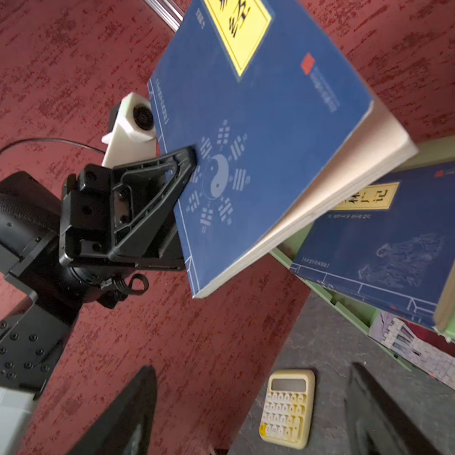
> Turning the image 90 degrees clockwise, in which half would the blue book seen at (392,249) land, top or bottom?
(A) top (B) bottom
B
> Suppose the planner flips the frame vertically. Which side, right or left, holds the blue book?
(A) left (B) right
B
